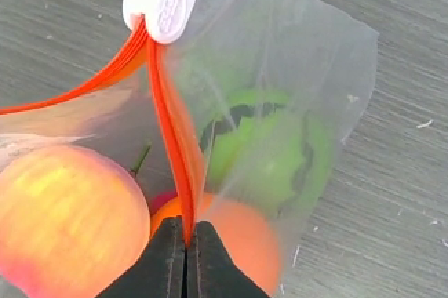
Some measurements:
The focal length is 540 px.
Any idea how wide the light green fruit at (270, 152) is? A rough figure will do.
Around 10 cm across.

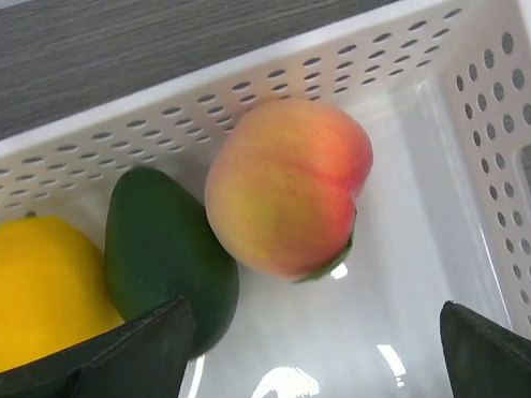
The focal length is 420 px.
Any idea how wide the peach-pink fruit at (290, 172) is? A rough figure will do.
Around 6 cm across.

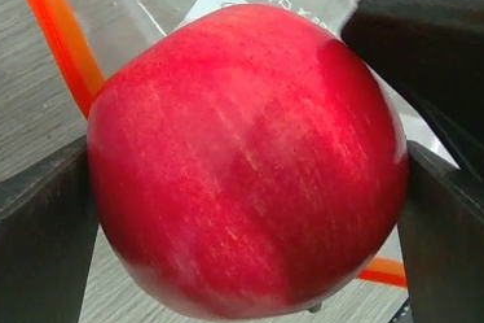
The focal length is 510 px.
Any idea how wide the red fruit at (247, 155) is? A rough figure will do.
Around 7 cm across.

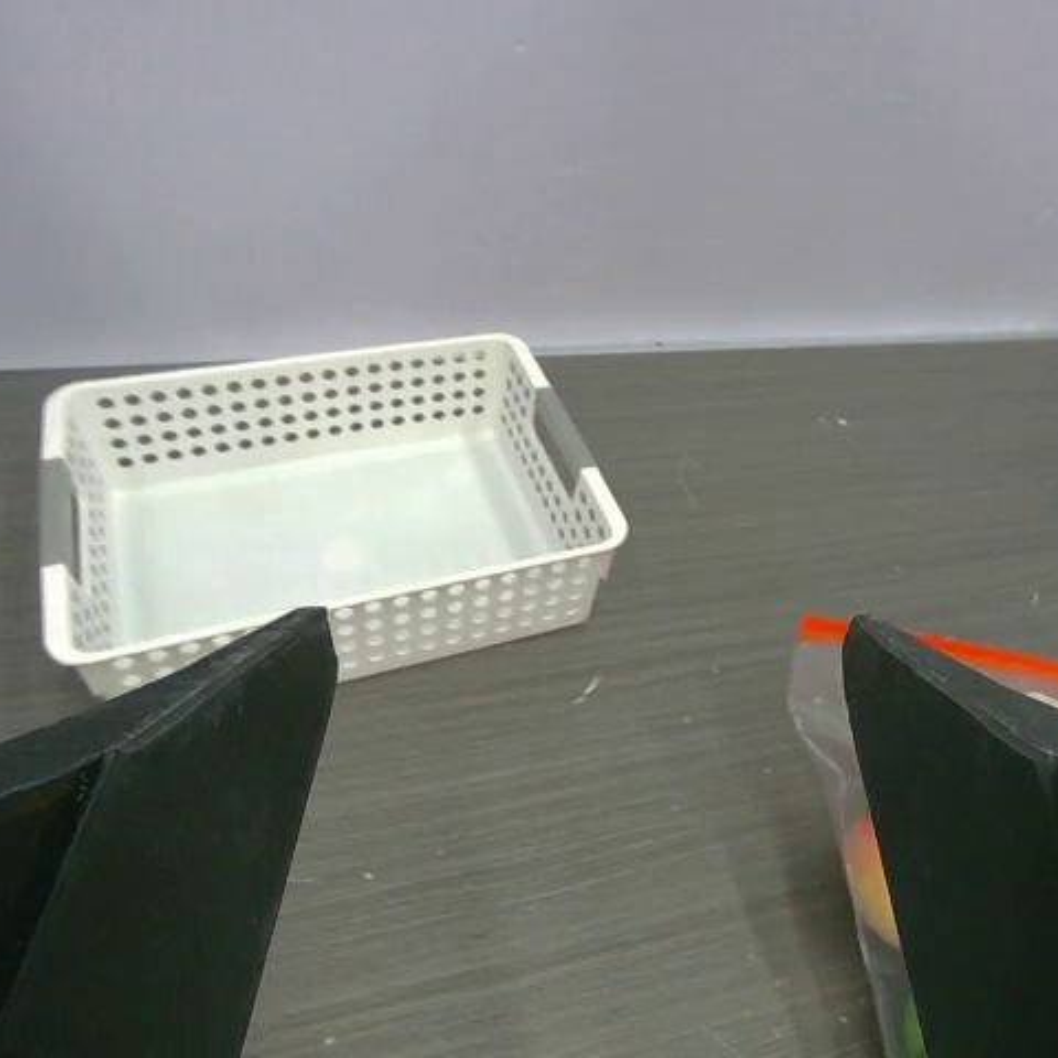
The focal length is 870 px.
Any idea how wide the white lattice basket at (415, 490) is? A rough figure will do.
Around 30 cm across.

